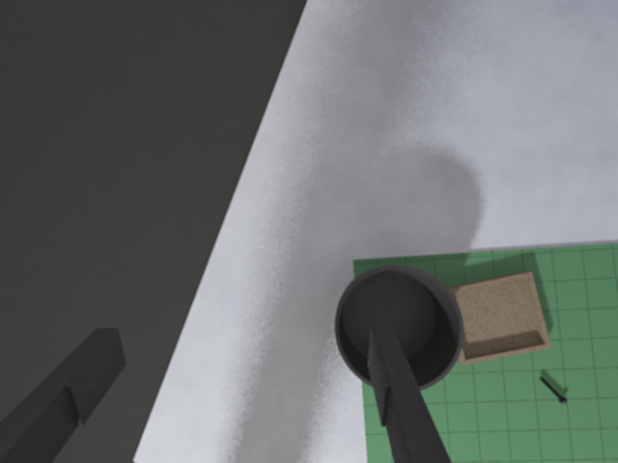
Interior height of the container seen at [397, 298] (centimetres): 5.8 centimetres
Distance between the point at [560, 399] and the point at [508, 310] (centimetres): 10.2 centimetres
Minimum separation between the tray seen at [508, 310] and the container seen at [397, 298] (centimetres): 0.8 centimetres
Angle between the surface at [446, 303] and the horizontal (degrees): 87°
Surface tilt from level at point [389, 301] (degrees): 0°
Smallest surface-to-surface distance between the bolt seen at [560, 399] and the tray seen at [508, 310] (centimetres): 3.0 centimetres
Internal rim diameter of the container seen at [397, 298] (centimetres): 10.6 centimetres
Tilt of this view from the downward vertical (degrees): 5°
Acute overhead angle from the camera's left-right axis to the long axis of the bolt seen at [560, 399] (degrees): 46°
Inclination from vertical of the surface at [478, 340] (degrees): 90°
